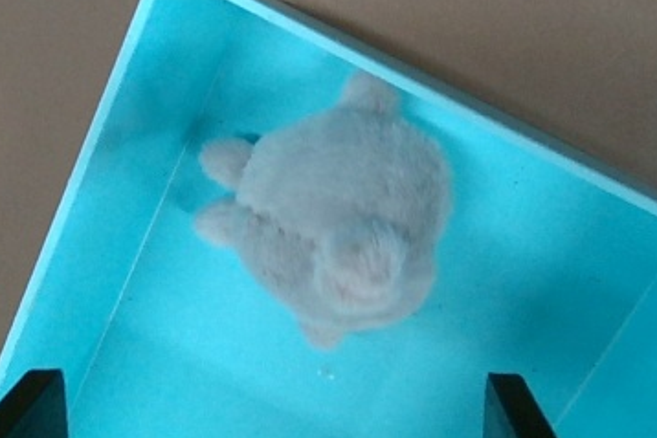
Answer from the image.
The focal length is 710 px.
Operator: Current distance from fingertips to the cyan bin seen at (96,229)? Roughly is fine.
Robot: Right now, the cyan bin seen at (96,229) is 14 cm from the gripper tips.
